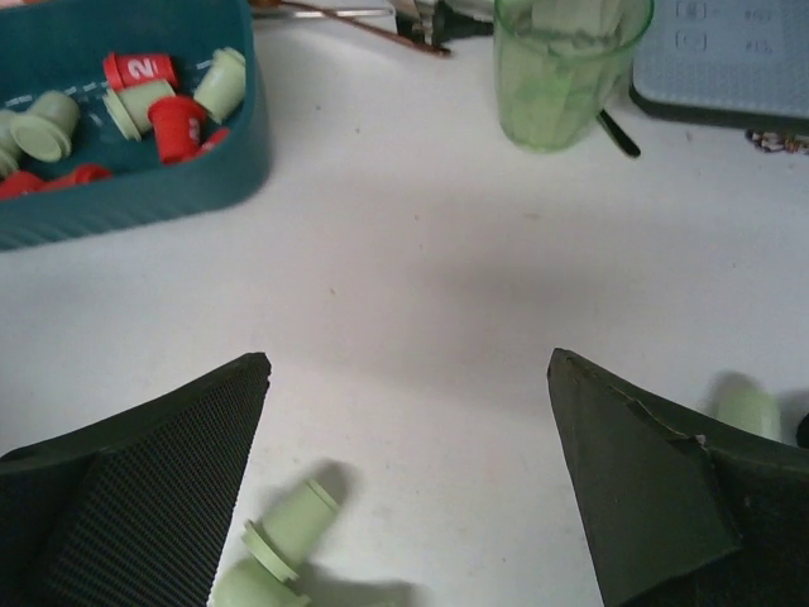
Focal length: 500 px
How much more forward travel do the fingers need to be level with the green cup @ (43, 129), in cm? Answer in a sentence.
The approach depth from the fingertips to the green cup @ (43, 129) is about 22.5 cm.
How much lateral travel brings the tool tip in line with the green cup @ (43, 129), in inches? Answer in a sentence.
The TCP must translate sideways to align with the green cup @ (43, 129), by 9.6 in left.
